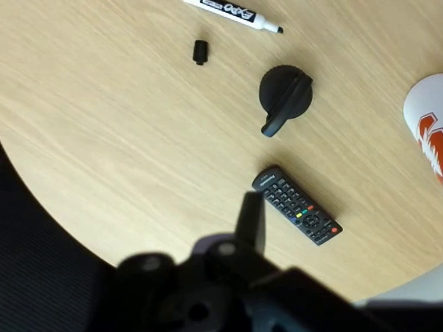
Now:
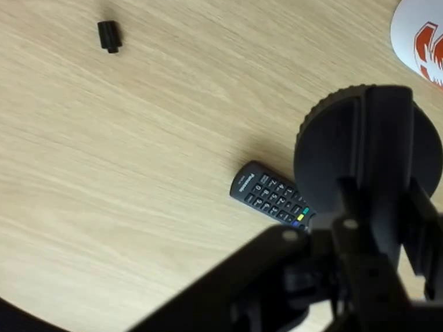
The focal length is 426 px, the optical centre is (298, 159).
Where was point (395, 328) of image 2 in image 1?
on the gripper
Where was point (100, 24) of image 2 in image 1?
[196, 41]
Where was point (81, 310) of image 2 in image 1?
[108, 240]
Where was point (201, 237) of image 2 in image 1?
[218, 209]
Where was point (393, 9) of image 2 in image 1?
[411, 85]
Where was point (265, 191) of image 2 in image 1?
[278, 190]
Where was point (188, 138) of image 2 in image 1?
[232, 136]
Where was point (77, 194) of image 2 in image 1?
[136, 154]
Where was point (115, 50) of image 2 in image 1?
[202, 64]
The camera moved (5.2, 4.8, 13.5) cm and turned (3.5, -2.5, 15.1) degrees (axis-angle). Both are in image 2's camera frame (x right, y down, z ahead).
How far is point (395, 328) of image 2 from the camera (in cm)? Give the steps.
Match in image 1: it moves with the camera, so can't triangulate
Depth by eye: about 7.8 cm
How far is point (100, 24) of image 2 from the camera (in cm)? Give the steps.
Match in image 1: (196, 41)
Lens distortion: small
Without the rotation = (196, 41) rotated by (-3.5, 2.5, -15.1) degrees = (193, 97)
Parallax in x = 193 - 100 = 93 px
Pixels from centre = 193 - 298 = -105 px
Depth = (focal length * move right - pixels from centre * move ahead) / parallax = (426 * 5.2 - (-105) * 13.5) / 93 = (2215.2 - (-1417.5)) / 93 = 3632.7 / 93 = 39.1 cm
